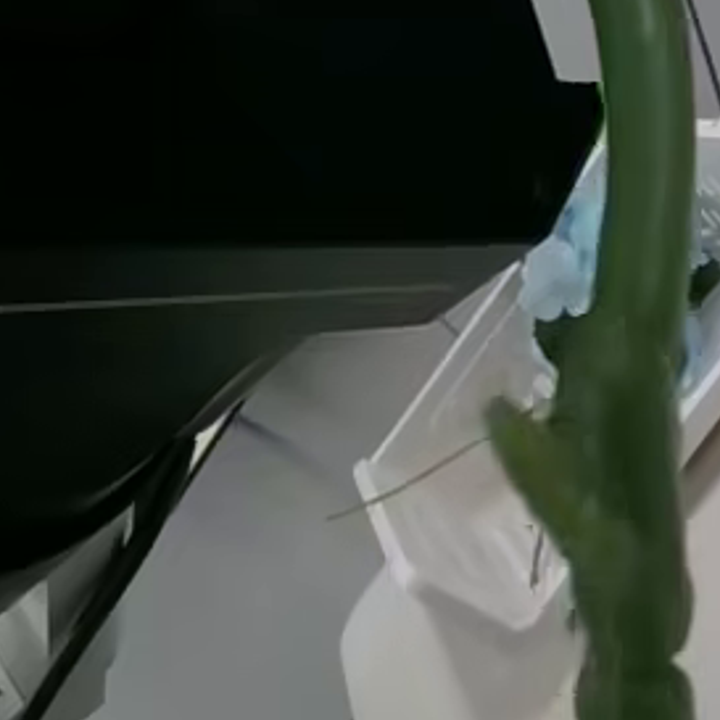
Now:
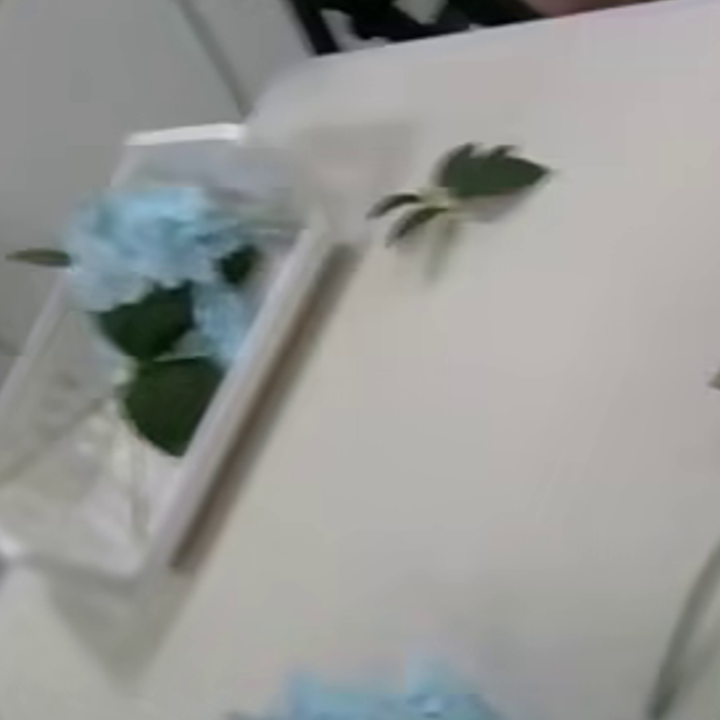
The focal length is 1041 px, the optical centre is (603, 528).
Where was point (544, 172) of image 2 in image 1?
out of view
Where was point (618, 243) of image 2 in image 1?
out of view
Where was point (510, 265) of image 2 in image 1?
out of view
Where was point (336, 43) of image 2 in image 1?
out of view
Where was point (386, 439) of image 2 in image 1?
out of view
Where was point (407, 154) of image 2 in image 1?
out of view
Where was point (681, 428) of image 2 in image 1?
out of view
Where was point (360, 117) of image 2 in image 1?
out of view
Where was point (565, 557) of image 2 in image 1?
out of view
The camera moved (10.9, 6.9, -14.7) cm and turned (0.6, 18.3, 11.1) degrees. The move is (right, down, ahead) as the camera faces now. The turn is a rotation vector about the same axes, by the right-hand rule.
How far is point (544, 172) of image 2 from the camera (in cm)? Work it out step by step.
In image 1: out of view, so can't triangulate
Estimated depth ≈ 69.8 cm
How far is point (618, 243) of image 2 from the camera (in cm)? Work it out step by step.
In image 1: out of view, so can't triangulate
Estimated depth ≈ 61.7 cm
